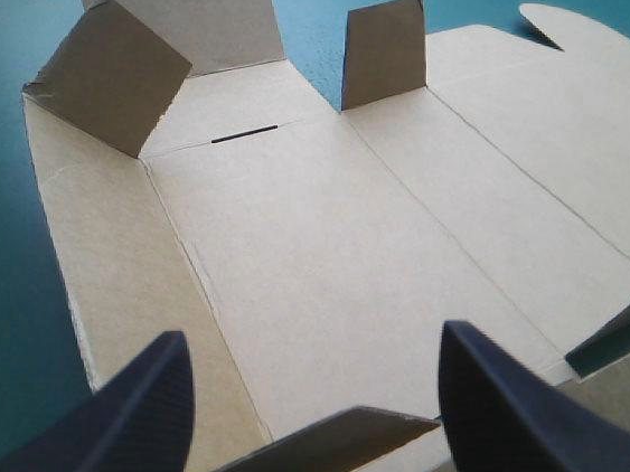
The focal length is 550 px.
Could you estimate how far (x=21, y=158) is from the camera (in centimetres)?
43.7

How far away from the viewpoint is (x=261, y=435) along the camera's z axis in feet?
0.97

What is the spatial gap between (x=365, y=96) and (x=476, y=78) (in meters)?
0.13

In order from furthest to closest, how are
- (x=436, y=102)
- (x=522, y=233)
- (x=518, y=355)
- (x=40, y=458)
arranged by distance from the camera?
(x=436, y=102) > (x=522, y=233) > (x=518, y=355) > (x=40, y=458)

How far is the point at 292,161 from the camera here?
45.3cm

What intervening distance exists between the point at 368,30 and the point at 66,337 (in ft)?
1.11

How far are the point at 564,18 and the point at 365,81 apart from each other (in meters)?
0.33

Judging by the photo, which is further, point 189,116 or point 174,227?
point 189,116

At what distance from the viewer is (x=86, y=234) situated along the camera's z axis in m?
0.31

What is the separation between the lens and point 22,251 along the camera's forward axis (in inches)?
14.60

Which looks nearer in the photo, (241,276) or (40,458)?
(40,458)

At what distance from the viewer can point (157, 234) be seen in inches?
14.67

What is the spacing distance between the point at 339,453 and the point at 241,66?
42.2 cm

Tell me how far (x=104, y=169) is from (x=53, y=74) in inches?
2.72

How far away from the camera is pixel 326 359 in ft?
1.08

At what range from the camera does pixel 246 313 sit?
0.35 m

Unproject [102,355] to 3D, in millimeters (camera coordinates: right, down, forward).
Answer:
(-93, 52, 246)

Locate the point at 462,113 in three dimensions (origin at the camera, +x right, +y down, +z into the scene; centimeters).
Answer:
(13.8, -11.5, 51.6)

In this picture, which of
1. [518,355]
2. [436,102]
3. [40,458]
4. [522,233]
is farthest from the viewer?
[436,102]

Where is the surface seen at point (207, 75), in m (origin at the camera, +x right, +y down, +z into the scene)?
(-0.105, -0.158, 0.538)

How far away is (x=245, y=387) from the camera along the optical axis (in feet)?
1.03

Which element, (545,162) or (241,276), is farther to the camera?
(545,162)

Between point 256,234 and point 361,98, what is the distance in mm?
193
